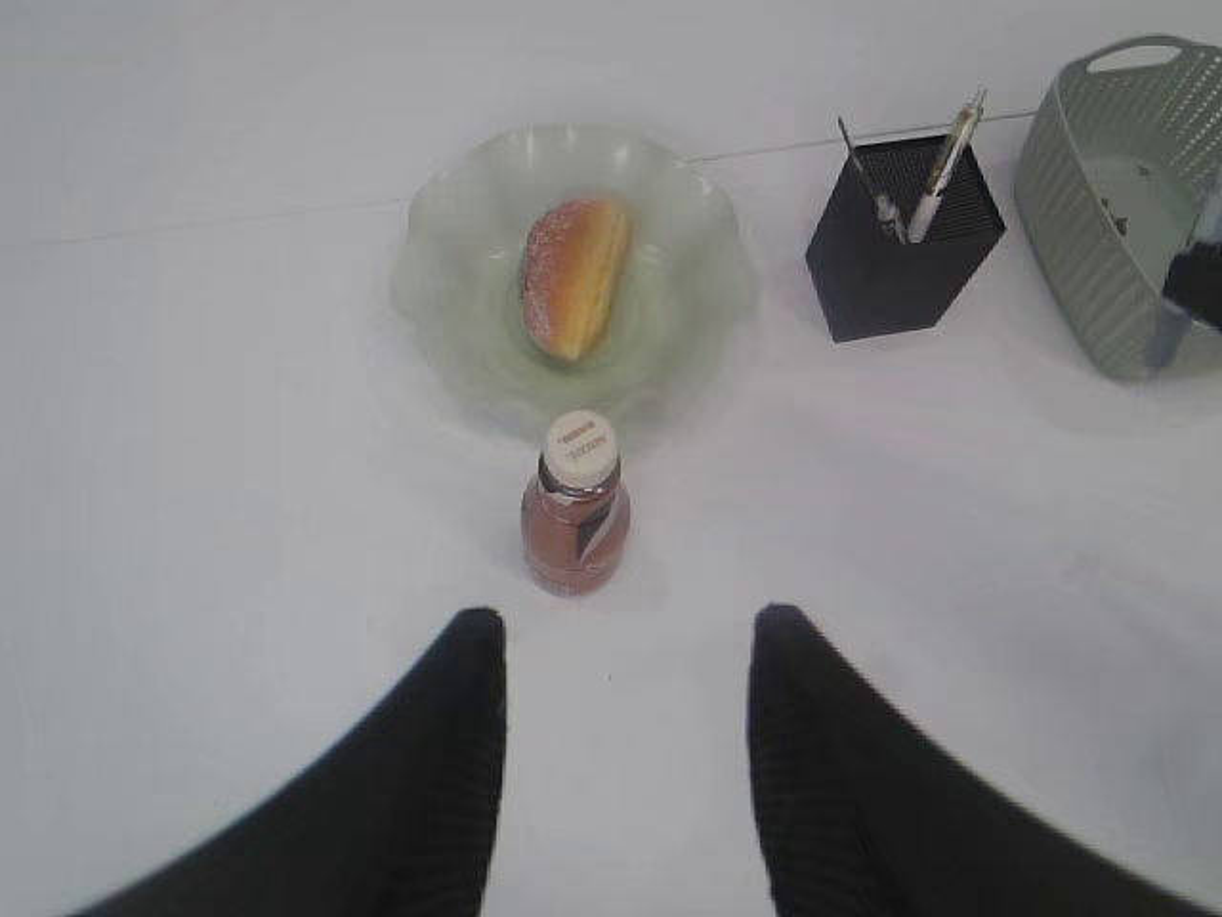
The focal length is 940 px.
Horizontally, relative to the bread, is the basket seen at (1121, 153) left or right in the picture?
Right.
Does the bread span less than 10 centimetres in width?
Yes.
In the picture, would the black pen holder seen at (881, 285) be moved right or left to get to the plate seen at (684, 295)?
Left.
Which way does the basket seen at (1121, 153) have to go in the picture to reach the plate seen at (684, 295)? Up or down?
Down.
